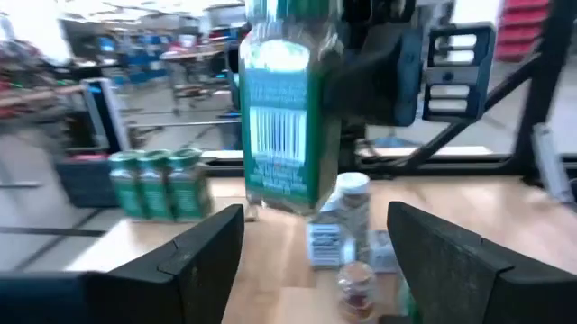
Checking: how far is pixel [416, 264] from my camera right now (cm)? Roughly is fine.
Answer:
around 9 centimeters
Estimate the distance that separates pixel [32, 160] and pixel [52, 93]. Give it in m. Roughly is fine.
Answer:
around 0.80 meters
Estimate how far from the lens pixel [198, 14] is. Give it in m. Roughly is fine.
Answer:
around 4.04 meters
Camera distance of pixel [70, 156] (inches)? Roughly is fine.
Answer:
around 91 inches
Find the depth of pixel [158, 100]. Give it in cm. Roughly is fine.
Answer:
around 440 centimeters
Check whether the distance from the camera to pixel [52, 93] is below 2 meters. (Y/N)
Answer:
N
